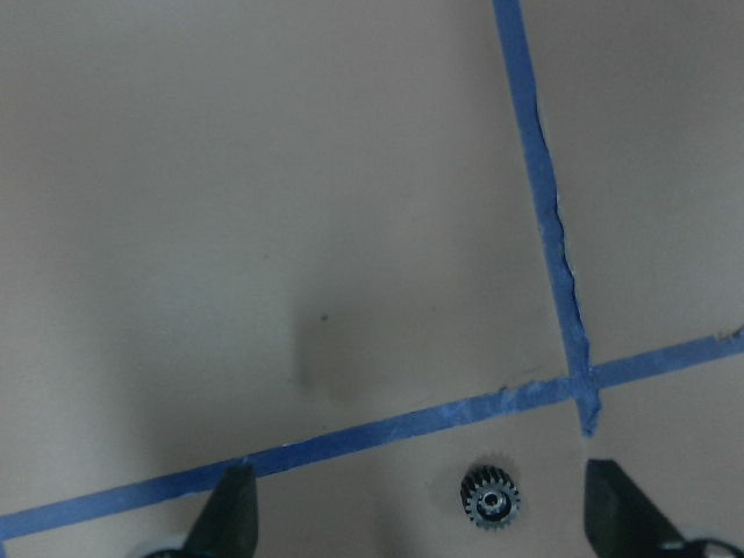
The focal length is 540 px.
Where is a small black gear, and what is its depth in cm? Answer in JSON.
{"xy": [489, 494], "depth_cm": 21.2}
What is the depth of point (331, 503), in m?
0.214
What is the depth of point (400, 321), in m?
0.209
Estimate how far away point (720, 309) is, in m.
0.213
